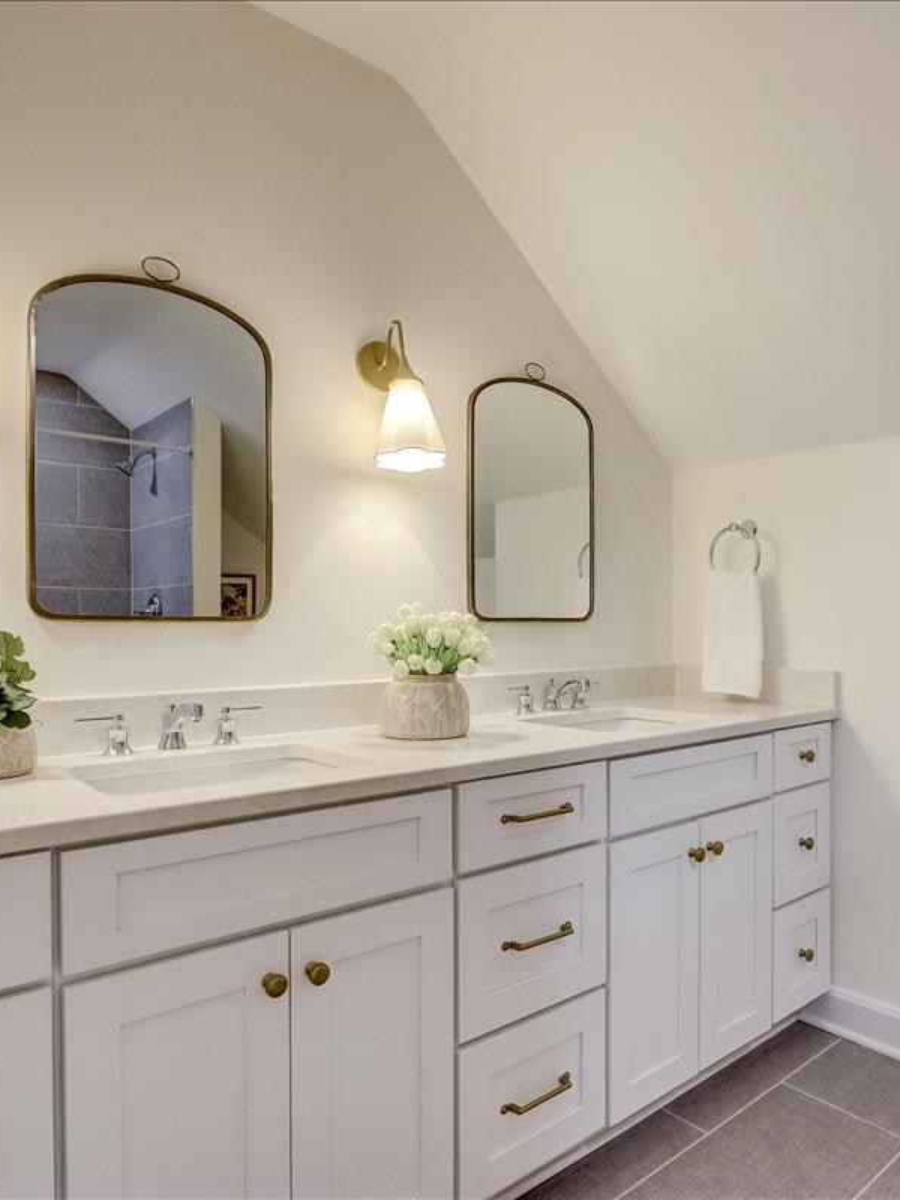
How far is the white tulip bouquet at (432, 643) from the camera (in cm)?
191.4
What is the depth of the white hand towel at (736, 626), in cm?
252.5
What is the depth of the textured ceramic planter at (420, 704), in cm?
186.7
